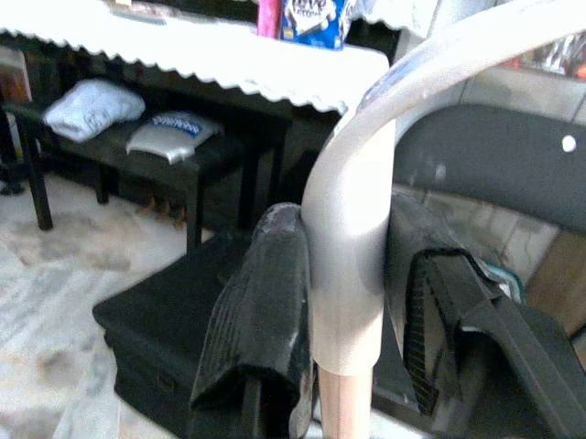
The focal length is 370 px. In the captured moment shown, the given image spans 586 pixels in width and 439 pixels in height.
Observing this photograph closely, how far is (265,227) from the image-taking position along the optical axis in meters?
0.084

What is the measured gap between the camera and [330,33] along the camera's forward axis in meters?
0.797

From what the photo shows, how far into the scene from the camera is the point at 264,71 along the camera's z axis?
0.792 m

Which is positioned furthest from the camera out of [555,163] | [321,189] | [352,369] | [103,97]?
[103,97]

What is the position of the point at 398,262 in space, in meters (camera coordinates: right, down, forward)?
(0.023, 0.010, 0.080)

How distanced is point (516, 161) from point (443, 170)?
122 millimetres

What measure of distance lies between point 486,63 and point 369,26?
1010 mm

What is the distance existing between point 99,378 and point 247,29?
0.885 metres

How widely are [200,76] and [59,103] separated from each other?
0.408m

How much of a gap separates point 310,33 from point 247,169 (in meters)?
0.419

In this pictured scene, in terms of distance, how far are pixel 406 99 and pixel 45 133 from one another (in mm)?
1210

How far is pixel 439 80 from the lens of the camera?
6.2 centimetres

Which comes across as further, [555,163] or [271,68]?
[271,68]

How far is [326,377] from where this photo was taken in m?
0.108

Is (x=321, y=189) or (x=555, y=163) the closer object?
(x=321, y=189)

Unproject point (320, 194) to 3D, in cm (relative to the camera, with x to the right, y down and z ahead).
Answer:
(0.6, -0.4, 8.2)

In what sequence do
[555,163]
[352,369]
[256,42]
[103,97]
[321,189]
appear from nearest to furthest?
[321,189]
[352,369]
[555,163]
[256,42]
[103,97]

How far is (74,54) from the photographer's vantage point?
3.127 ft

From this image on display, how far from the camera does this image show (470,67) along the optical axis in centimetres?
6.1

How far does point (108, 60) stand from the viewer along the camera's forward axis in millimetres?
927

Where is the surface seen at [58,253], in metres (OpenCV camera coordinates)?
(-0.746, 0.125, 1.167)

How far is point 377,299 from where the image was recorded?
95mm

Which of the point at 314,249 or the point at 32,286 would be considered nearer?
the point at 314,249
